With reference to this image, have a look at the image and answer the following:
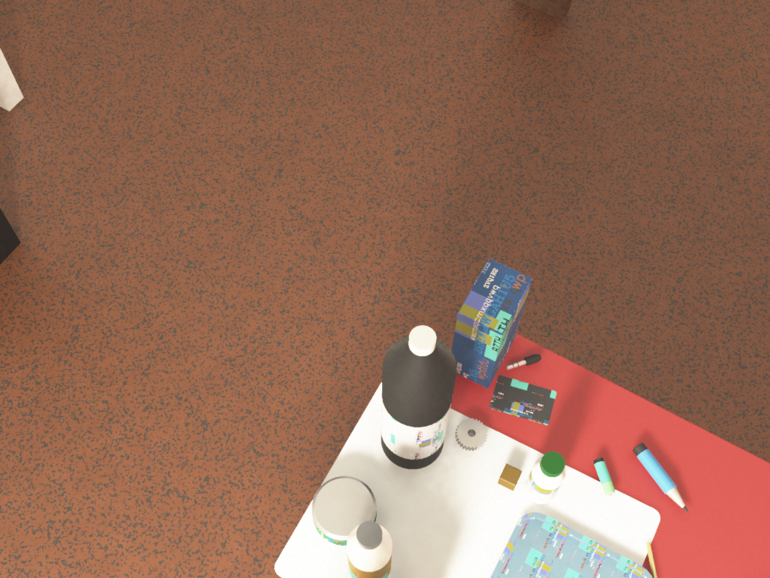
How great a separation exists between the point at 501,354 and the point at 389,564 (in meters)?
0.333

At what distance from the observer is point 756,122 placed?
247.9 centimetres

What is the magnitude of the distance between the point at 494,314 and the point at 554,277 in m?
1.058

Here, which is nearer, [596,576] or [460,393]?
[596,576]

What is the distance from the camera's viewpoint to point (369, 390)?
208.3 centimetres

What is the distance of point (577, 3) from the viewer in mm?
2690

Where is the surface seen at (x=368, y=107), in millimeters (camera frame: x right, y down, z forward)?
(-45, -481, 2489)

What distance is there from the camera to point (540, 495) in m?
1.233

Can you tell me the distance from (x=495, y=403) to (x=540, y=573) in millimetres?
241

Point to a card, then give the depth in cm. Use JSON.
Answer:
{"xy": [522, 400], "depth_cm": 133.8}

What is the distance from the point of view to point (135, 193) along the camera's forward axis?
2.341 m

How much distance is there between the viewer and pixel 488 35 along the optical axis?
2622mm

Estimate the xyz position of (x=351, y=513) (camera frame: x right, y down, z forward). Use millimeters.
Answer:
(-43, 291, 1216)

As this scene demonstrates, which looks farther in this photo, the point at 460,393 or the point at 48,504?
the point at 48,504

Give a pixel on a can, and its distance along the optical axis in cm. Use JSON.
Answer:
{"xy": [342, 508], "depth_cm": 121.9}

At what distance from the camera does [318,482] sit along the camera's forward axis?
77.84 inches

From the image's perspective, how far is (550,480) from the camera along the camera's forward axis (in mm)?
1191

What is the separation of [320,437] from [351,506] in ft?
2.666

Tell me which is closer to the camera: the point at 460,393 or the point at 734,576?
the point at 734,576
